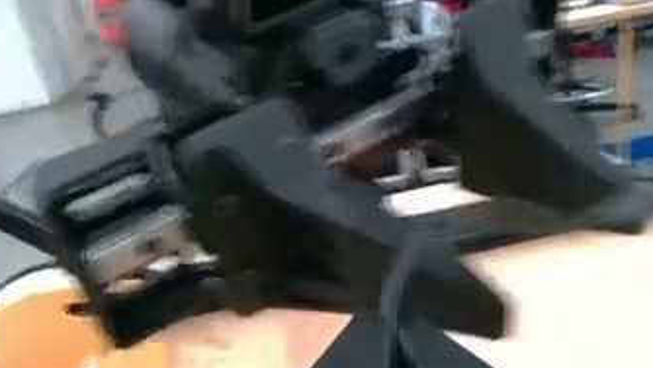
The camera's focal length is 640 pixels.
The spot at column 571, row 275 to the spot at column 137, row 196, how far in inches?
17.5 in
For this photo, is the spot at column 317, row 349 or the spot at column 298, row 269 closer to the camera?
the spot at column 298, row 269
So how far away from us is the spot at column 540, row 200 in this picture in inches?
6.9 in
